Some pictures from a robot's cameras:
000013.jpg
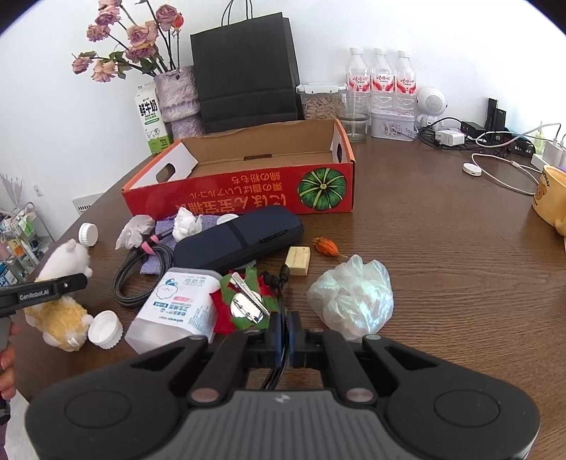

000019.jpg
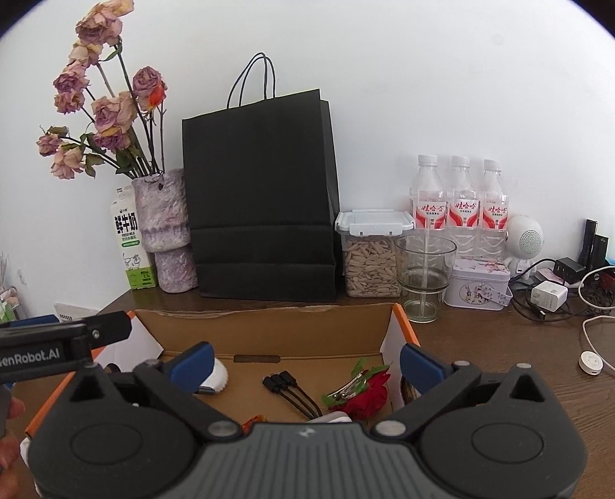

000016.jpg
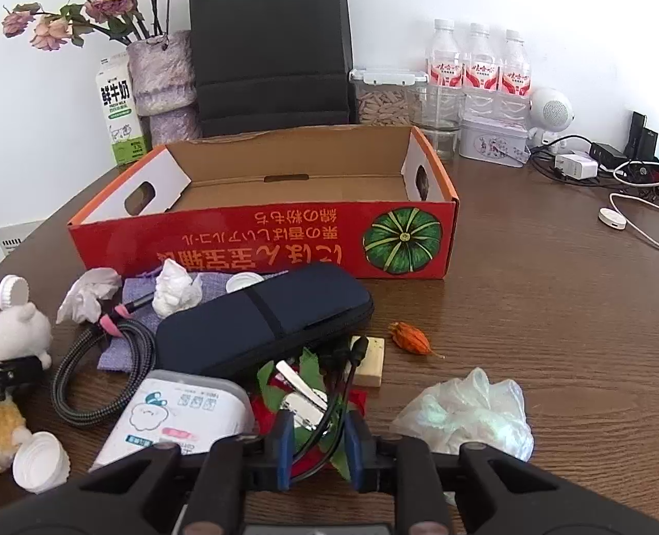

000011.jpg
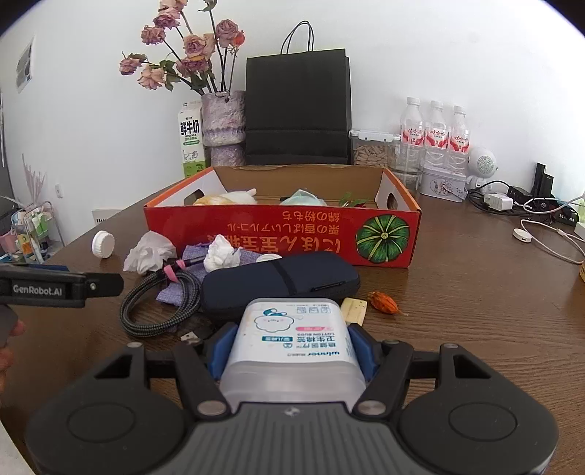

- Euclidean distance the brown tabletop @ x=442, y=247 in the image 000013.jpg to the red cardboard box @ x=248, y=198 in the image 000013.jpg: 24.0 cm
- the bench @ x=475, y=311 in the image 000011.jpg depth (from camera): 22.7 cm
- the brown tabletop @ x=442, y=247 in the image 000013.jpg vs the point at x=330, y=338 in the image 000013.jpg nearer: the point at x=330, y=338 in the image 000013.jpg
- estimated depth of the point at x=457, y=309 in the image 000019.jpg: 39.3 cm
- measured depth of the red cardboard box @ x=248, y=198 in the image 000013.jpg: 31.9 cm
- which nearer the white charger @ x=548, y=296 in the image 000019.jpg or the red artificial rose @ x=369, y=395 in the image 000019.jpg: the red artificial rose
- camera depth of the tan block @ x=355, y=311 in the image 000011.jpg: 22.3 cm
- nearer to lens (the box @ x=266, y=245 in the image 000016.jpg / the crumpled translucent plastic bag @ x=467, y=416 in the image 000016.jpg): the crumpled translucent plastic bag
